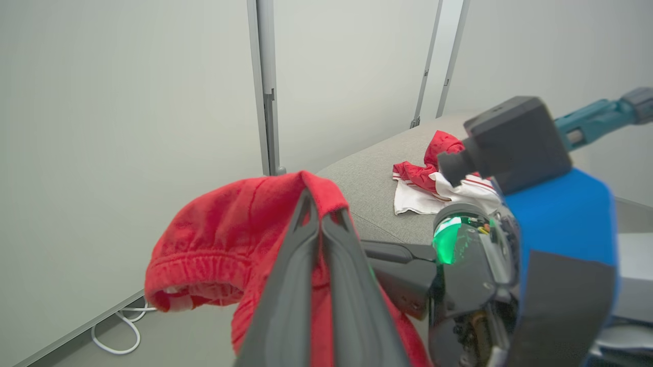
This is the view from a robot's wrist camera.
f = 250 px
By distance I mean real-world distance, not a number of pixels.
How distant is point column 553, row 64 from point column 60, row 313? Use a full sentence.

Between point column 60, row 313 and point column 553, row 64, the distance is 180.8 centimetres.

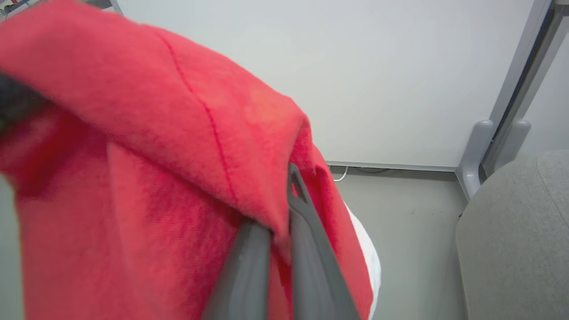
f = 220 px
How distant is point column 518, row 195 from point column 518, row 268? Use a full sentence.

Between point column 518, row 268 and point column 518, row 195, the distance is 10.1 centimetres.

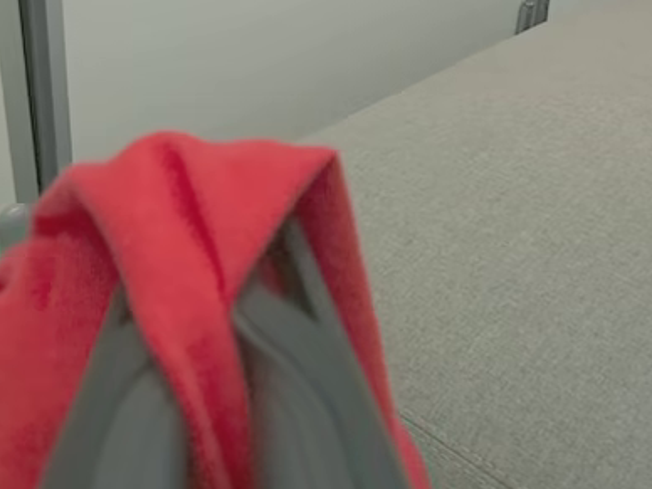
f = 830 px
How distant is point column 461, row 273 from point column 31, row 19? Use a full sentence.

Between point column 31, row 19 and point column 461, row 273, the distance is 44.6 centimetres.

